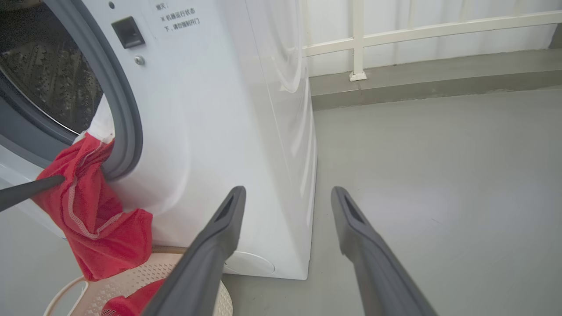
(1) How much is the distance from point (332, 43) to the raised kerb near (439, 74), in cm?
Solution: Approximately 48.6 cm.
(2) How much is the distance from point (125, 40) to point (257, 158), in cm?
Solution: Approximately 16.0 cm.
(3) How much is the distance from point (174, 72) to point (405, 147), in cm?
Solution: Approximately 74.4 cm.
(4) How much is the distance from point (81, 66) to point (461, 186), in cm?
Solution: Approximately 105.1 cm.
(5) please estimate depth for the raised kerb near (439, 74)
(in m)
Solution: Close to 0.909 m.
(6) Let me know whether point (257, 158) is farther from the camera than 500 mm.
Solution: nope
